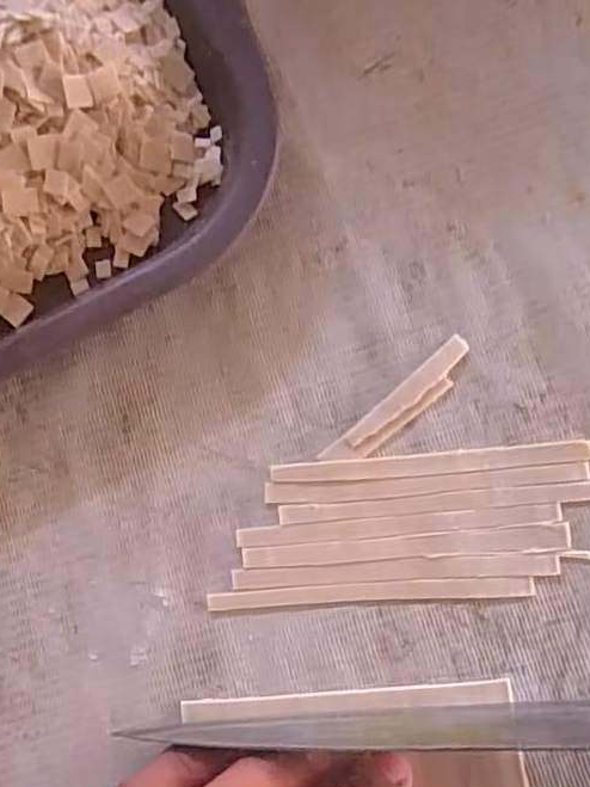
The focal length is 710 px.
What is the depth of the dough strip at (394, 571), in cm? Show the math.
Edge pixels: (232, 577), (560, 563)
Real span ≈ 10.1 cm
Span in the image = √((560 − 232)² + (577 − 563)²) = 328 px
Depth = focal length × real span / span in the image = 710 × 10.1 / 328 = 21.9 cm
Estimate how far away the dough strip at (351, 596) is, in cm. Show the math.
Edge pixels: (206, 602), (535, 585)
Real span ≈ 10.2 cm
Span in the image = √((535 − 206)² + (602 − 585)²) = 329 px
Depth = focal length × real span / span in the image = 710 × 10.2 / 329 = 22.0 cm
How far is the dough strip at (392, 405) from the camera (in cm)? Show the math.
Edge pixels: (332, 460), (467, 341)
Real span ≈ 5.7 cm
Span in the image = √((467 − 332)² + (460 − 341)²) = 180 px
Depth = focal length × real span / span in the image = 710 × 5.7 / 180 = 22.5 cm
